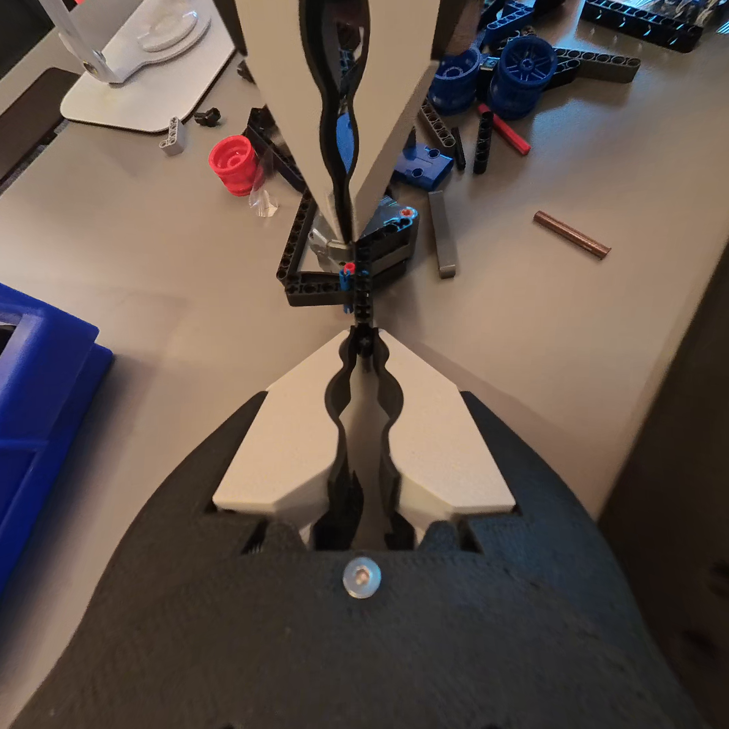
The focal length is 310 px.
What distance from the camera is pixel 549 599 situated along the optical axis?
4.7 cm

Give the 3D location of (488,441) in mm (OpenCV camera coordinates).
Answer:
(31, 20, 78)

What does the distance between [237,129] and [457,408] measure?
0.905 feet

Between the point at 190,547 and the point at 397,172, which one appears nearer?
the point at 190,547

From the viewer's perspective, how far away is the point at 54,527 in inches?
6.53

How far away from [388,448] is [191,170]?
27.0 cm

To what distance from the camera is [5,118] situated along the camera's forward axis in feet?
1.055

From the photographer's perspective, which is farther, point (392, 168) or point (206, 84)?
point (206, 84)

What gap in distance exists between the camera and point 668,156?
0.158m

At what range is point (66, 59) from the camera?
0.335 m

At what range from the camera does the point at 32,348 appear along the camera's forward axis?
0.140 m

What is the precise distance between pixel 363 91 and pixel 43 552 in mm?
260

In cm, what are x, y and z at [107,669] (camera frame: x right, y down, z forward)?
(-3.4, 4.0, 4.0)

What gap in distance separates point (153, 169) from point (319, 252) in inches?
7.71

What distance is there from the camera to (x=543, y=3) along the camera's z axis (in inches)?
7.78

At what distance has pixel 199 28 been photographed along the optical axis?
0.916 ft

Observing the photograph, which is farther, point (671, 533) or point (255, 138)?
point (255, 138)

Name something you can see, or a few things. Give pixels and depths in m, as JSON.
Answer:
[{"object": "red wheel hub", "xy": [232, 163], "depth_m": 0.208}, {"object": "grey block", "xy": [331, 246], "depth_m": 0.144}, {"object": "black beam", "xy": [363, 300], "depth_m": 0.132}, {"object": "grey beam", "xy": [444, 234], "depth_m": 0.164}, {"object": "blue panel", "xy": [424, 165], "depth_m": 0.180}, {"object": "blue bin", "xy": [47, 394], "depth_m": 0.148}]
